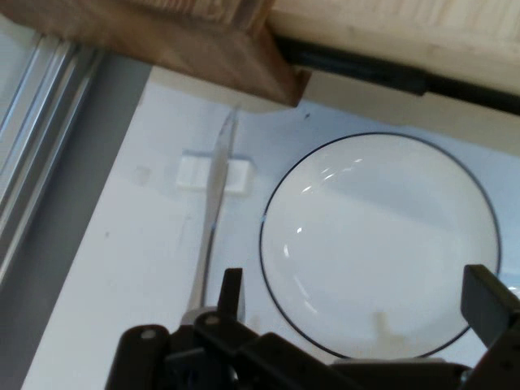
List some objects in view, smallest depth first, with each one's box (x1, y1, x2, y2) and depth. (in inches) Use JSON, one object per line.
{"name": "brown wooden box", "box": [0, 0, 520, 105], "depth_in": 15.0}
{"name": "white plate", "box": [260, 134, 500, 358], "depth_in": 16.2}
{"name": "silver table knife", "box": [188, 107, 238, 311], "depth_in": 18.2}

